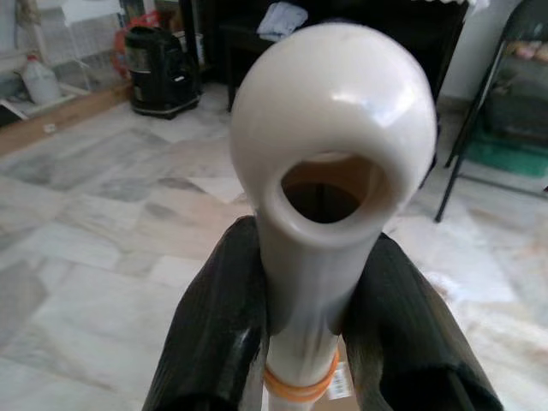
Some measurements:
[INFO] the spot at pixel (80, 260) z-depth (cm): 103.8
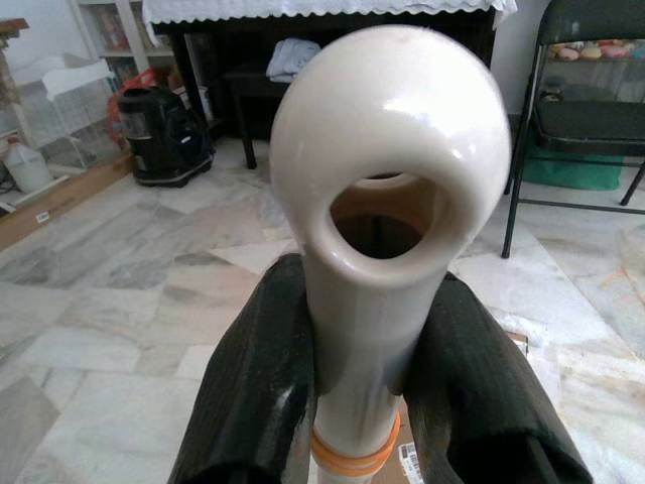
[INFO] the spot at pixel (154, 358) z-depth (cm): 104.5
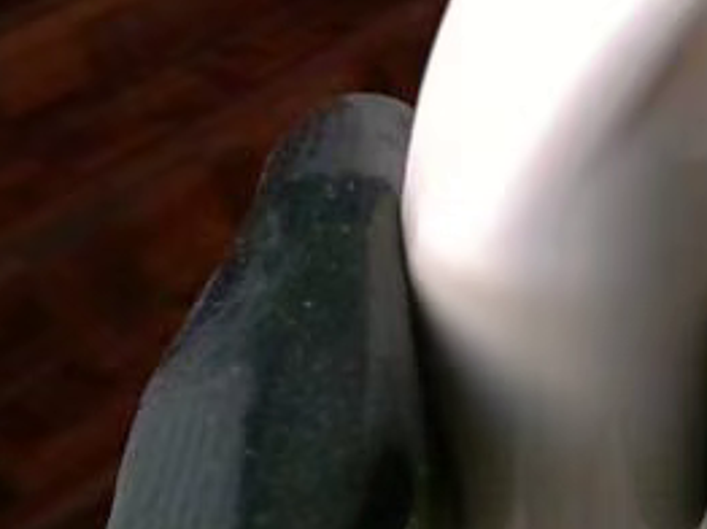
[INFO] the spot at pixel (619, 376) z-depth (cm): 6.5
